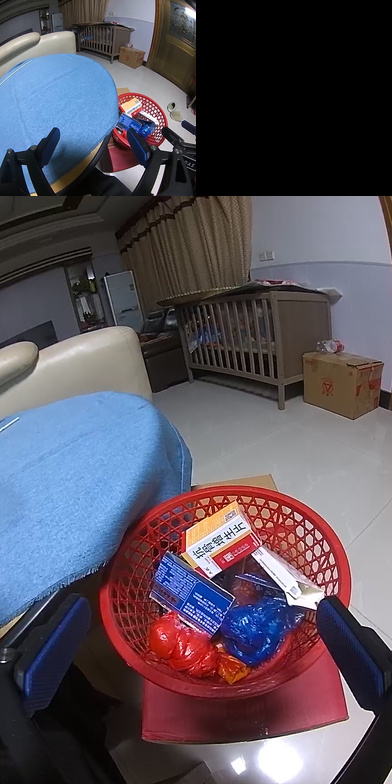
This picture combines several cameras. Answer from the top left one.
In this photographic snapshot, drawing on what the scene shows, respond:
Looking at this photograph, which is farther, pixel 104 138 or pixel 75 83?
pixel 75 83

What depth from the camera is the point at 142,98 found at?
0.382 m

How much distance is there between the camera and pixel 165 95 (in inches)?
51.05

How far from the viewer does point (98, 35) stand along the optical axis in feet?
5.706

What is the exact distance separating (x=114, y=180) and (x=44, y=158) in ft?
0.681

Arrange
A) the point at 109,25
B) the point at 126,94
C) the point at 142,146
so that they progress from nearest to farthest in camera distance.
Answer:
1. the point at 142,146
2. the point at 126,94
3. the point at 109,25

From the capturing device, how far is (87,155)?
0.532 feet

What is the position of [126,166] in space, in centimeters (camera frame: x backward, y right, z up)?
(-27.8, 11.9, -26.5)

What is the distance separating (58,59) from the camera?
20.43 inches

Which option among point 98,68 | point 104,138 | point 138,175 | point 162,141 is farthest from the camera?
point 138,175

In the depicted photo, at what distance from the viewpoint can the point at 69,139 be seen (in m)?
0.185

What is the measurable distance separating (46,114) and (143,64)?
2.368m

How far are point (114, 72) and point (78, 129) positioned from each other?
5.165ft

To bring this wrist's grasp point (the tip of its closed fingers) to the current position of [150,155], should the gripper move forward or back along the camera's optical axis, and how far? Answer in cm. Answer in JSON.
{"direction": "back", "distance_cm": 6.9}

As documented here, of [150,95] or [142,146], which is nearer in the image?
[142,146]

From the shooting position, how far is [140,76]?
5.329ft

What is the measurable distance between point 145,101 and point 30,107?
0.451 m

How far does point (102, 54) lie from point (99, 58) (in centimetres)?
13.5

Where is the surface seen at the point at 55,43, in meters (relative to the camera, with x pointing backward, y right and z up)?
(-0.673, -0.377, 0.500)

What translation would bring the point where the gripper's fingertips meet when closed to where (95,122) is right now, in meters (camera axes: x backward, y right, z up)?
(-0.093, 0.002, -0.017)

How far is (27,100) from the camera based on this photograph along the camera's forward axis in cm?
26.3

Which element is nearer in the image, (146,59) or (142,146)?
(142,146)

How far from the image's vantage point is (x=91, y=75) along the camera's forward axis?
37.5 cm

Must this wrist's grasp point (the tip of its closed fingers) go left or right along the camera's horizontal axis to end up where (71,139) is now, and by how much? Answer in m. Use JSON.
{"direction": "left", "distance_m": 0.051}

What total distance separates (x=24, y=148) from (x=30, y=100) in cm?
17.3

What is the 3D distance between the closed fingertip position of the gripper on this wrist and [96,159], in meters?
0.088

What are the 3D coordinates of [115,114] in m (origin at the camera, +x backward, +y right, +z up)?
(-0.240, 0.047, -0.044)
